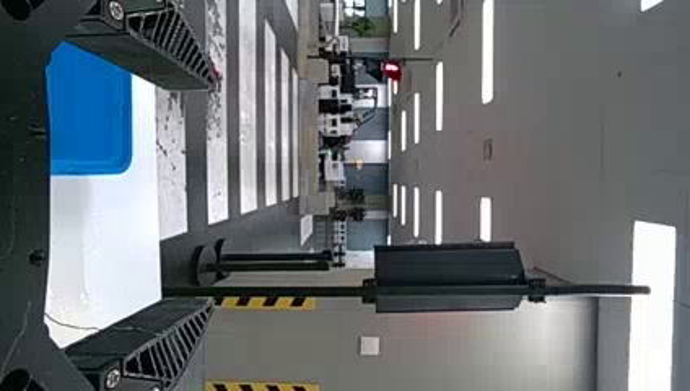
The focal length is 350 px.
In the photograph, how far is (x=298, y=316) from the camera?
226.9cm

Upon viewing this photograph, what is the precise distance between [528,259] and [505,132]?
128.4cm

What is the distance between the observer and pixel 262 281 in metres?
2.43

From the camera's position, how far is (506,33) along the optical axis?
3518mm

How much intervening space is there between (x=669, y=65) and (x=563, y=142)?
2.942 ft

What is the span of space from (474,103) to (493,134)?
2.528 feet

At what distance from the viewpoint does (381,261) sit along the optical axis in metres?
1.67

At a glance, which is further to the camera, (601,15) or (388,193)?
(388,193)

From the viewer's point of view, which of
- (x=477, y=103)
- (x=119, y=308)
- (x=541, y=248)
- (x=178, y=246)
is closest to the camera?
(x=119, y=308)

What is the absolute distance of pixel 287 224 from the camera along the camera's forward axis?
16.172ft

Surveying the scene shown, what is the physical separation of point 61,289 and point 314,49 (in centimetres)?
680.0

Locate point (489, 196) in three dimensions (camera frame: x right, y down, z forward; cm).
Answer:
(164.3, 3.3, 403.1)

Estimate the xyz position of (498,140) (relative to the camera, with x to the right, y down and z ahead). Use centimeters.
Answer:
(163.3, -56.1, 374.6)

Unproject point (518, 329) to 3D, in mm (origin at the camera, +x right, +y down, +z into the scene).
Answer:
(1099, 870, 2228)

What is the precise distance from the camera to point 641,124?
1891 millimetres

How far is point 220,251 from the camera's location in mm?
2550

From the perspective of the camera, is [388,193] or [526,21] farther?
[388,193]

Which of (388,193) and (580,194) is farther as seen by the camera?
(388,193)

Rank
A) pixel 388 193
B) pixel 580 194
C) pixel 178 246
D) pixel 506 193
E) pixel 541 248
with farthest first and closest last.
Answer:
1. pixel 388 193
2. pixel 506 193
3. pixel 541 248
4. pixel 580 194
5. pixel 178 246

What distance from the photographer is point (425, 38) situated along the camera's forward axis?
7219 mm

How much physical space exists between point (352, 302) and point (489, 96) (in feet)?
9.72

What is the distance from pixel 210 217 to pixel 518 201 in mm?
2723

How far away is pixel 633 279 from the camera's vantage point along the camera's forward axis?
1.94m
